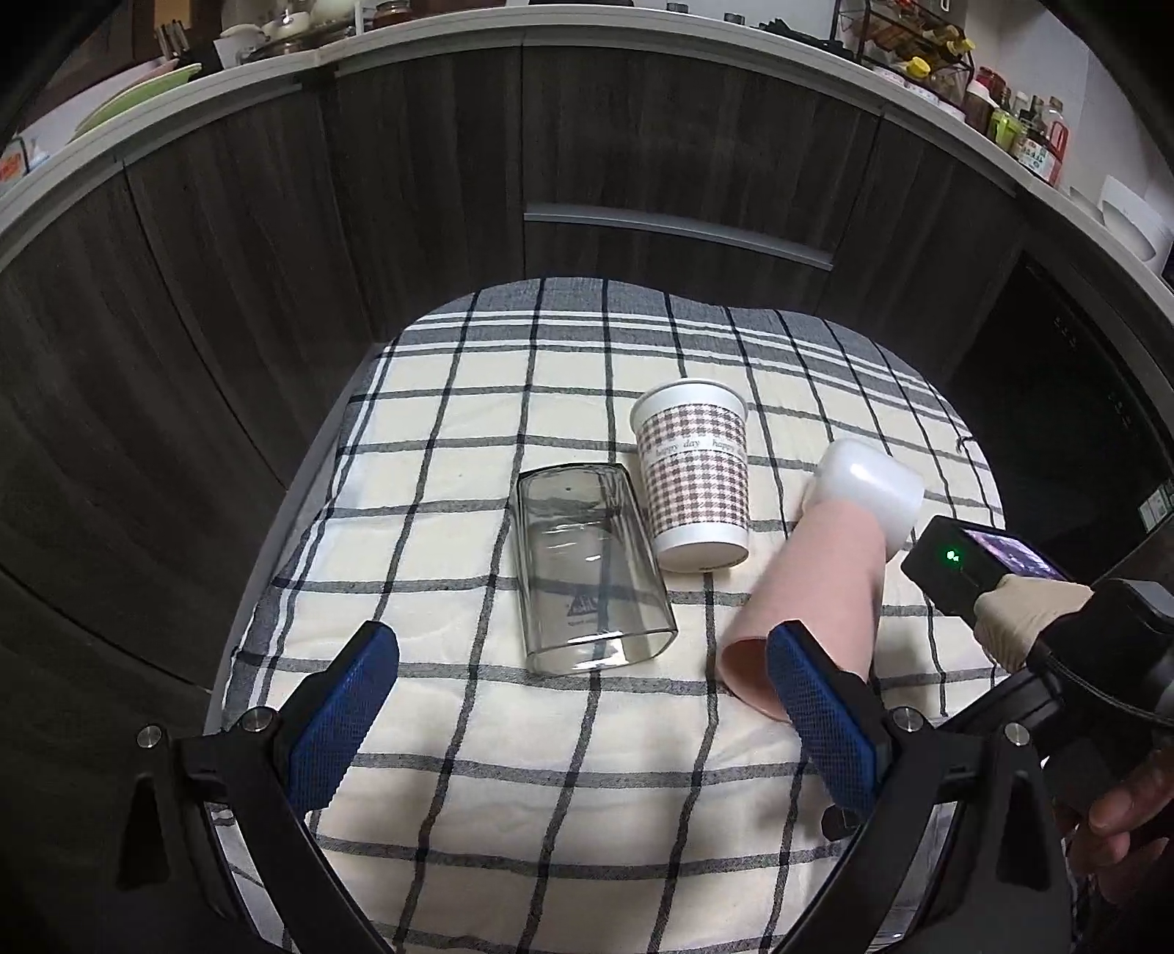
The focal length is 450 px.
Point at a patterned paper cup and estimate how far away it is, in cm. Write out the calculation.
Position in the image: (690, 422)
Endpoints: (681, 378), (716, 568)
Apparent size = sqrt((716 - 681)^2 + (568 - 378)^2) = 193 px
Actual size ≈ 10.6 cm
Distance from the camera = focal length * actual size / apparent size = 450 * 10.6 / 193 = 24.7 cm
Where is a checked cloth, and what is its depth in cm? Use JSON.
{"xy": [633, 809], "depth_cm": 17.7}
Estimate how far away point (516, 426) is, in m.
0.309
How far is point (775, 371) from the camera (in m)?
0.362
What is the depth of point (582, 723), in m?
0.203
